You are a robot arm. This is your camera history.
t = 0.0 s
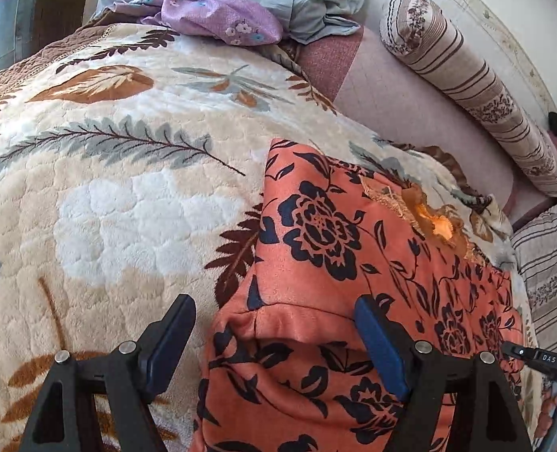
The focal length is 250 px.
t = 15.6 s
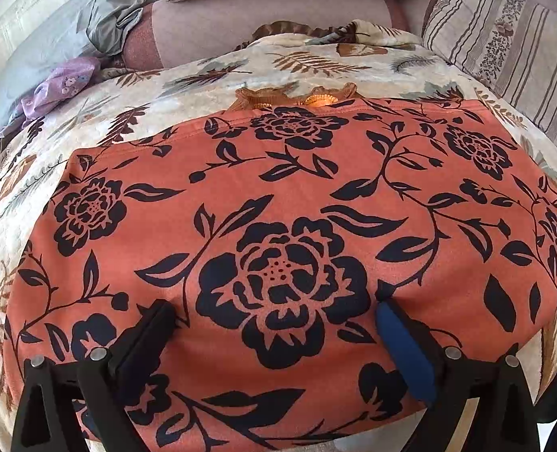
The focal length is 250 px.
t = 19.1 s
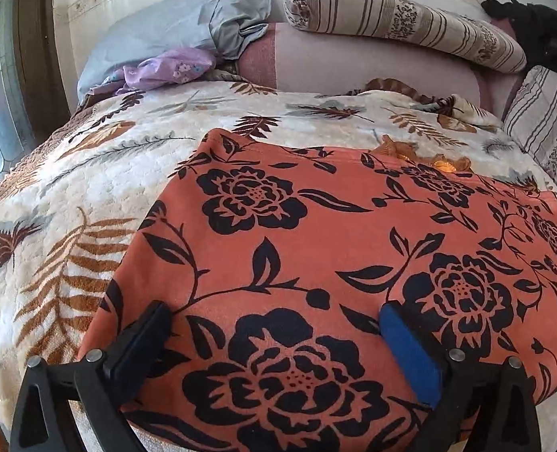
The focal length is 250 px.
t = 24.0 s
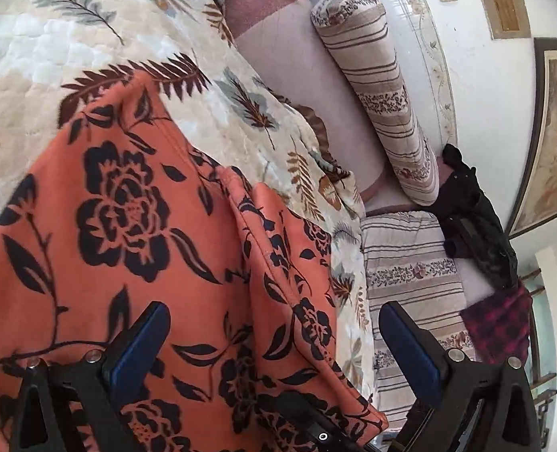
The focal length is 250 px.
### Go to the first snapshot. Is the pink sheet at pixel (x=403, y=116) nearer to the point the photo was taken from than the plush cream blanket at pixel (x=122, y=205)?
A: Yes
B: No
B

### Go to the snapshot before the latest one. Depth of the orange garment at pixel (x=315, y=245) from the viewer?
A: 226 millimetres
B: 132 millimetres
B

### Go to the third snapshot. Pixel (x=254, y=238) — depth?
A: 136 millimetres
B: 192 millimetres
A

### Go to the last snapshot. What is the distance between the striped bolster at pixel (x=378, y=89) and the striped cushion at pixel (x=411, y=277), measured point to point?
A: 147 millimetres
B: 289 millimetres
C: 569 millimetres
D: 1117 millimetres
C

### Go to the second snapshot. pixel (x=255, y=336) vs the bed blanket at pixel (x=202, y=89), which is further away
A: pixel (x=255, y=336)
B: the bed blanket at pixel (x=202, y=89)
B

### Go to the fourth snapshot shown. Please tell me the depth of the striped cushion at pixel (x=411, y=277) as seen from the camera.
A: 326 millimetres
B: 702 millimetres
B

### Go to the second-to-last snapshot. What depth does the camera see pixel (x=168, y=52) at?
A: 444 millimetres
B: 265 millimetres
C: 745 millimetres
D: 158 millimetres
A

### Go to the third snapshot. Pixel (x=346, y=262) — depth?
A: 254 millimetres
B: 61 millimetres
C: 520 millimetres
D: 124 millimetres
D

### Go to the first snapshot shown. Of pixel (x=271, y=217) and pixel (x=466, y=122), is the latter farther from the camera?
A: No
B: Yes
B

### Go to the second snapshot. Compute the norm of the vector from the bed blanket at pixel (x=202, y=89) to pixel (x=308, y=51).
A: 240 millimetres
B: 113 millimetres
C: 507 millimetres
A

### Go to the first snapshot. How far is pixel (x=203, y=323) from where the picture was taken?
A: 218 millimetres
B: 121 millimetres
B

